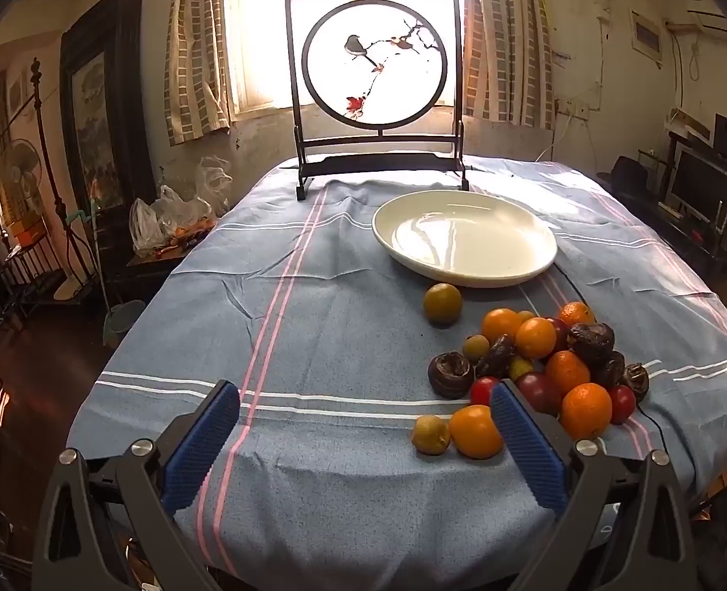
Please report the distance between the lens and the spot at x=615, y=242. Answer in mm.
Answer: 414 mm
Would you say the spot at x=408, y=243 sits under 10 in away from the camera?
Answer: No
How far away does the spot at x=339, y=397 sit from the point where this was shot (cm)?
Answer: 23.5 cm
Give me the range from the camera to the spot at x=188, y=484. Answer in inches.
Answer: 2.5 in
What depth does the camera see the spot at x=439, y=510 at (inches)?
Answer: 5.6 in
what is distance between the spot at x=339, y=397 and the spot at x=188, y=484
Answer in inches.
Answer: 6.9 in
